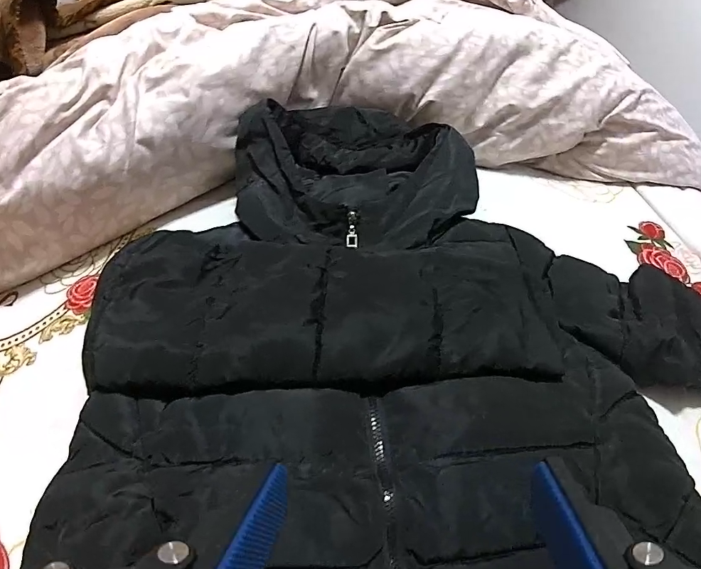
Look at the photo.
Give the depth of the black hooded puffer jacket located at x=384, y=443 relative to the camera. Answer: Roughly 11.1in.
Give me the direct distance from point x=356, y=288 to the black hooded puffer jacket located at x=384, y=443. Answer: Straight line: 5.1in.
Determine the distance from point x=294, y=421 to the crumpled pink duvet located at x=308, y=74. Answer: Somewhere around 19.0in.
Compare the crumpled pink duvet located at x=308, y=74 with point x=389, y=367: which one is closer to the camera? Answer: That's point x=389, y=367.
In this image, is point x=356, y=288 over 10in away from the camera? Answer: yes
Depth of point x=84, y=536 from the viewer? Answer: Somewhere near 7.7in.
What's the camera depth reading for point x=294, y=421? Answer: Approximately 11.4in.
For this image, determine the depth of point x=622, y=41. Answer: 61.4in, roughly.
